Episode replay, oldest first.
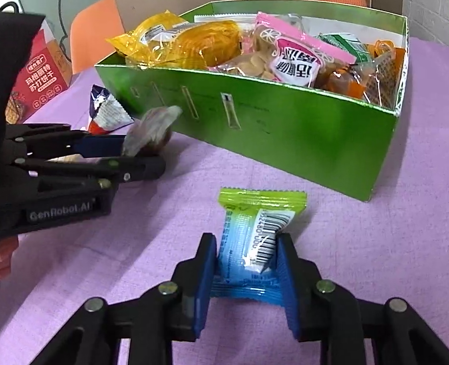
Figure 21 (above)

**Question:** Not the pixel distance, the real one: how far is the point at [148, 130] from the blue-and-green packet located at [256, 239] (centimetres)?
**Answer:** 10.6 cm

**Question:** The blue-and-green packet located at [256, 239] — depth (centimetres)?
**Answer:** 11.1 cm

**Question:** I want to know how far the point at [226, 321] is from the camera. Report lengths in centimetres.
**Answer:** 11.4 cm

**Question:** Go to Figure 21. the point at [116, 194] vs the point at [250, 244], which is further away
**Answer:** the point at [116, 194]

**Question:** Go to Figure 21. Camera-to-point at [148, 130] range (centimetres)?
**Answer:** 16.4 cm

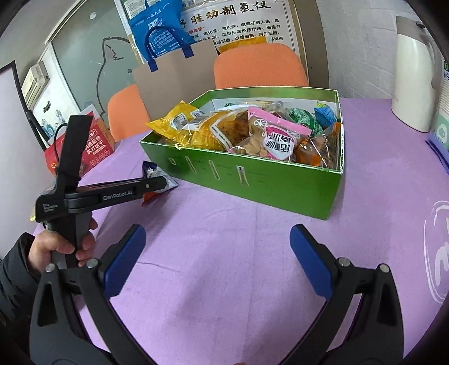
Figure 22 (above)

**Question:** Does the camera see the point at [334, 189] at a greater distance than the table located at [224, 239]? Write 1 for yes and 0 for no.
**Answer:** 0

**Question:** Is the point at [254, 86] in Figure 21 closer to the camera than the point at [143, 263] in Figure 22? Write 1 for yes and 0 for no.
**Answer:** 1

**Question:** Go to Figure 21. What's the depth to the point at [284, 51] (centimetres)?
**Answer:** 13.4 cm

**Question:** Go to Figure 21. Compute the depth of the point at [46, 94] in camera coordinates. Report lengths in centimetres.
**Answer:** 39.2 cm

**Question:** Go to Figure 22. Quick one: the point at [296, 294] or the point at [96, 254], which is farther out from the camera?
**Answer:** the point at [96, 254]

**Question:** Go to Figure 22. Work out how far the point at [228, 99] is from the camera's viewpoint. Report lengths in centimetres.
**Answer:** 35.2 cm

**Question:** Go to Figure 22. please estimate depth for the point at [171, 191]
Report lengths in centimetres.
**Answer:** 25.5 cm

